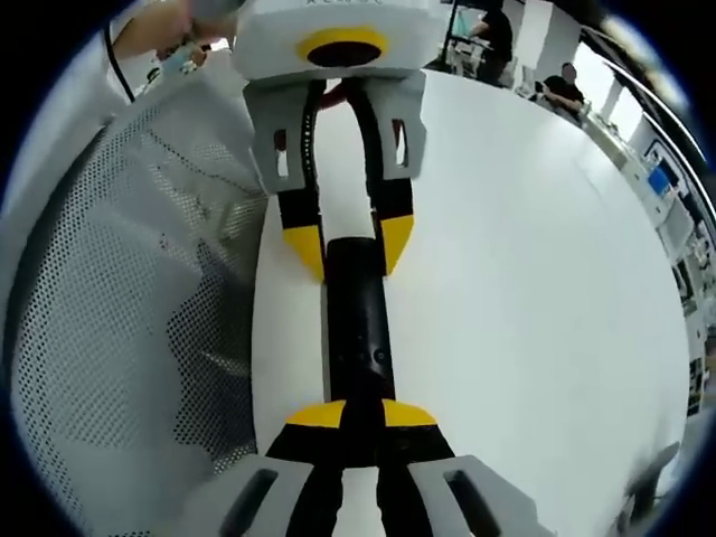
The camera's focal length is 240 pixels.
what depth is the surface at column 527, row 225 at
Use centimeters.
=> About 20.1 cm.
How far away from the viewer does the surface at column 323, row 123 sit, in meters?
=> The camera is 0.268 m from the surface at column 323, row 123.
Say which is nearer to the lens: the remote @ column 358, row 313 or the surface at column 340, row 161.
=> Going with the remote @ column 358, row 313.
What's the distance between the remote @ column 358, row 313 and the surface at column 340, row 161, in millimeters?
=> roughly 174 mm
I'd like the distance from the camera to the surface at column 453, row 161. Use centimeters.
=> Close to 23.7 cm.
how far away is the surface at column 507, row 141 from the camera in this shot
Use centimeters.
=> Depth: 28.1 cm.
